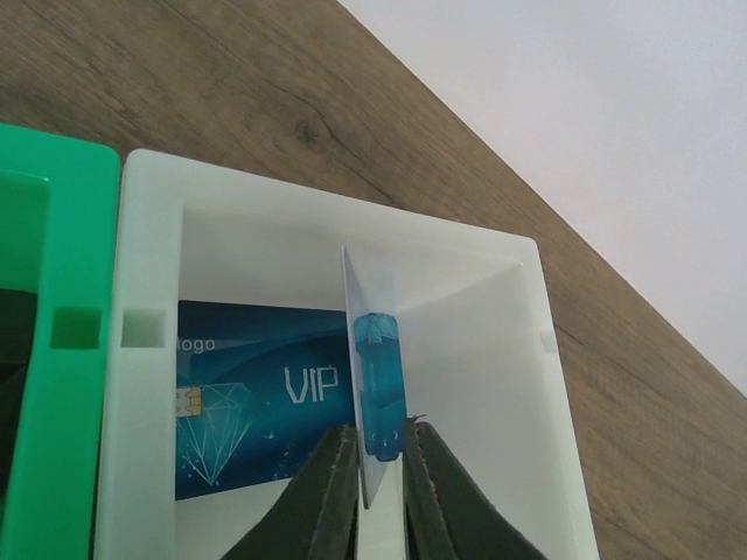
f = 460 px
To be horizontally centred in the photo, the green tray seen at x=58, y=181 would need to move right.
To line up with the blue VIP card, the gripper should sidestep left.
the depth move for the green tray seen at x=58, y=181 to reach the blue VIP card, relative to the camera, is farther
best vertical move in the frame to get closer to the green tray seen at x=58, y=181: up
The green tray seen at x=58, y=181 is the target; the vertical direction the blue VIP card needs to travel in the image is up.
